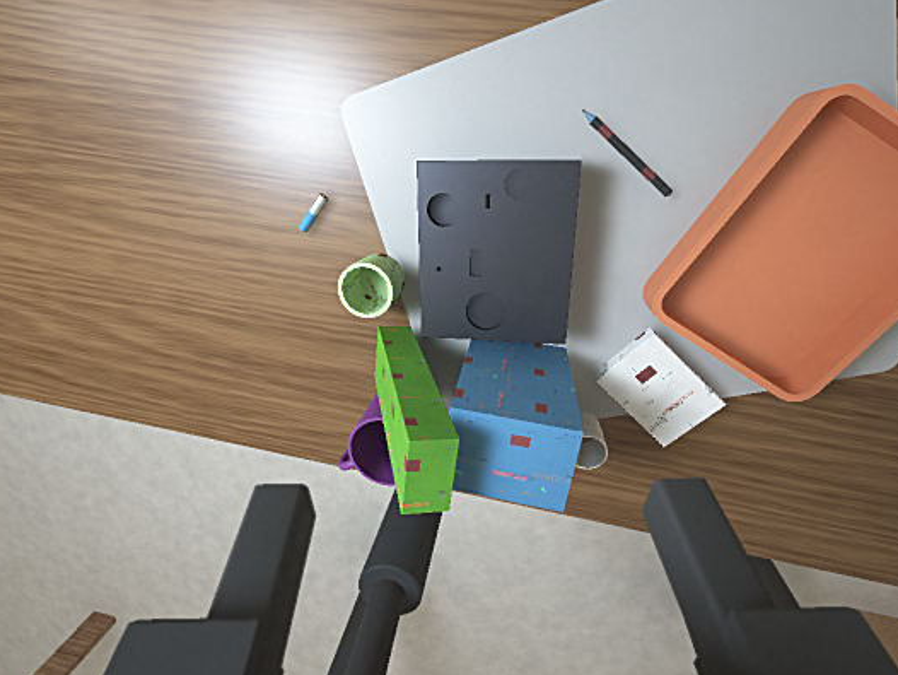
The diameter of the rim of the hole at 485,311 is 38 mm.
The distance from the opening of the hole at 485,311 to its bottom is 7 mm.
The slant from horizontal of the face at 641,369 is 0 degrees.
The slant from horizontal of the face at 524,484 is 0 degrees.
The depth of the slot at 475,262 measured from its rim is 4 mm.
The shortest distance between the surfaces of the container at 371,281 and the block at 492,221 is 27 mm.
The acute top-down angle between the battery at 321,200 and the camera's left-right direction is 51 degrees.
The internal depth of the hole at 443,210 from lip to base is 13 mm.
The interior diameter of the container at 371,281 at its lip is 48 mm.
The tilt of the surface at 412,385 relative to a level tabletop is 90 degrees.
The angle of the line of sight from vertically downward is 23 degrees.
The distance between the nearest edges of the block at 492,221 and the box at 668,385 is 61 mm.
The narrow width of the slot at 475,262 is 11 mm.
